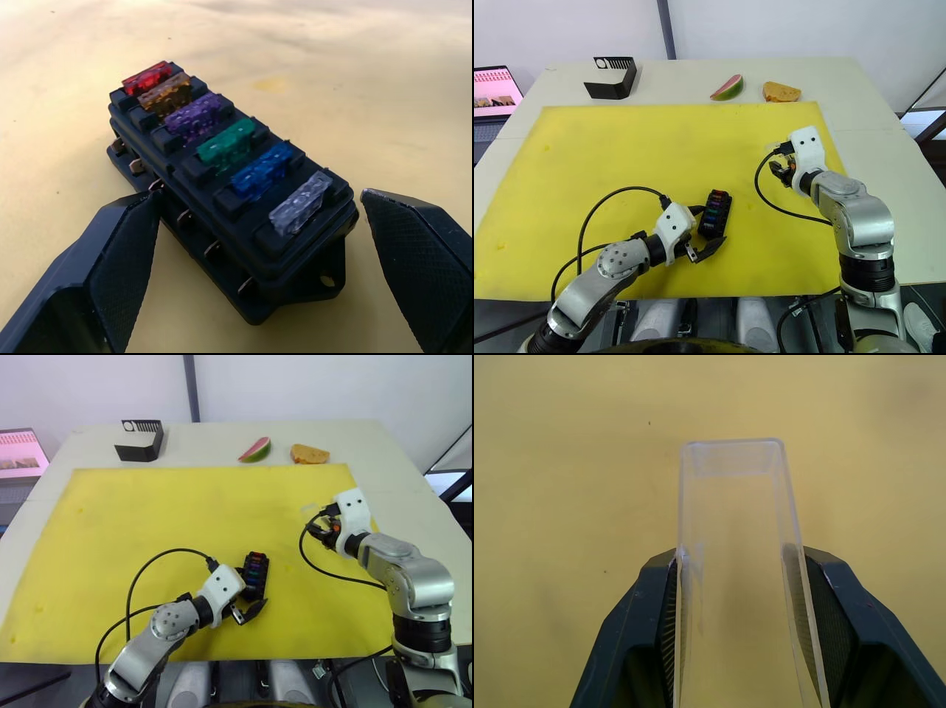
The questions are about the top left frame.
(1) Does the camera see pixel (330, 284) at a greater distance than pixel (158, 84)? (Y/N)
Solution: N
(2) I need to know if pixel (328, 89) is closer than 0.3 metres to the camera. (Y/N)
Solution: Y
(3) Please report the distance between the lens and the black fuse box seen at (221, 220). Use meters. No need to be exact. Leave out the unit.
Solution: 0.08
